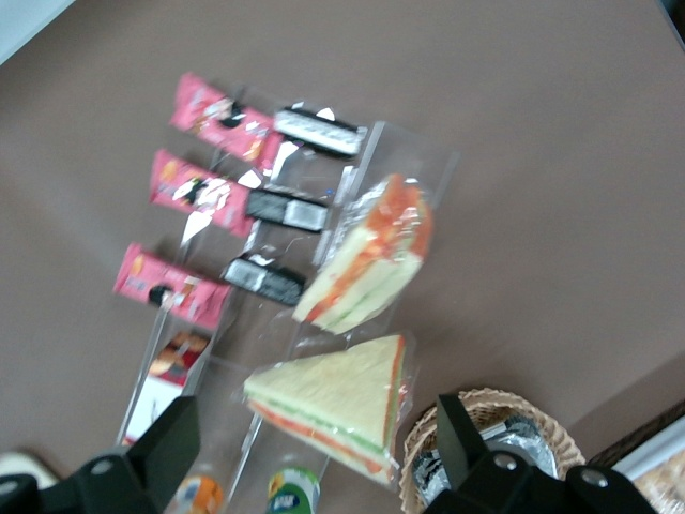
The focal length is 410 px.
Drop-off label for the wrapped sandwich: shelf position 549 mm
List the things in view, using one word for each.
Sandwiches, packets, basket, organizer, gripper, table
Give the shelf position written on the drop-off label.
The shelf position on the label is 549 mm.
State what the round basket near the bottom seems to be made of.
It seems to be made of woven wicker.
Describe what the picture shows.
Two wrapped triangular sandwiches and rows of pink and black packets sit in clear holders on a brown surface, with a basket and black gripper fingers near the bottom edge.
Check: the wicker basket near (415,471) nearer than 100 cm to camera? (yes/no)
yes
